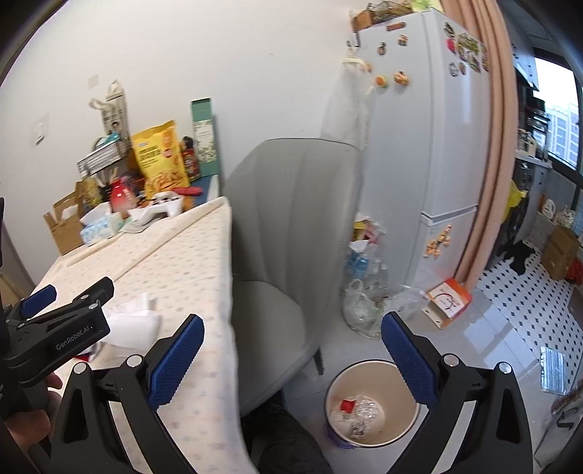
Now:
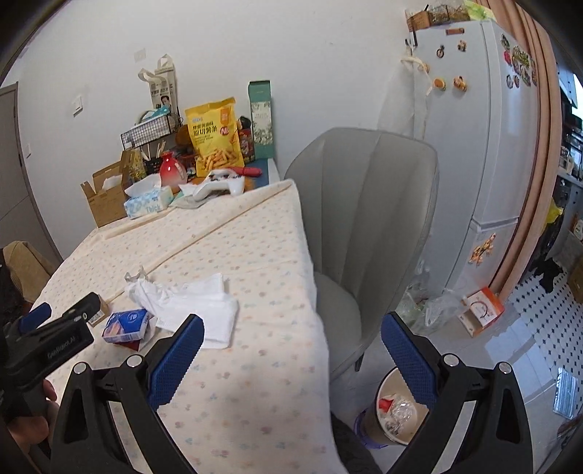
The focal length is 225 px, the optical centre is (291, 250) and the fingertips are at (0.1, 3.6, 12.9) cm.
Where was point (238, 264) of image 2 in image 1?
[165, 283]
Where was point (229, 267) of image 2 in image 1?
[158, 286]
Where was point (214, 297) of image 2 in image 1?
[140, 314]
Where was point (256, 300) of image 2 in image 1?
[175, 315]
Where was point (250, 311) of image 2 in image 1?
[170, 324]
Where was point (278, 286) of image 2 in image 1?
[194, 301]
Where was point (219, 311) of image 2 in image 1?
[142, 325]
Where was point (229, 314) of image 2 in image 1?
[150, 328]
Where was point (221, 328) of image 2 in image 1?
[143, 340]
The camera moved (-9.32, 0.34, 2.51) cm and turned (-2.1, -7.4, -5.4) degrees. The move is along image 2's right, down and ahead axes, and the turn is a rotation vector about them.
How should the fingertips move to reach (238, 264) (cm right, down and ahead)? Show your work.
Match in image 1: (165, 283)
Lens distortion: too large to triangulate
Depth by eye: about 34.9 cm
Right of the camera: about -8.4 cm
Down from the camera: about 2.3 cm
Offset = (right, down, depth) - fingertips = (-8.4, 2.3, 34.9) - (0.1, 3.6, 12.9) = (-8.5, -1.3, 22.0) cm
Would the fingertips close on that exact spot? no
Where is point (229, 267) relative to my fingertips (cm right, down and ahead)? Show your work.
Match in image 1: (158, 286)
Lens distortion: too large to triangulate
Depth by eye: about 34.6 cm
Right of the camera: about -9.9 cm
Down from the camera: about 2.7 cm
Offset = (right, down, depth) - fingertips = (-9.9, 2.7, 34.6) - (0.1, 3.6, 12.9) = (-10.0, -0.9, 21.7) cm
Would the fingertips close on that exact spot? no
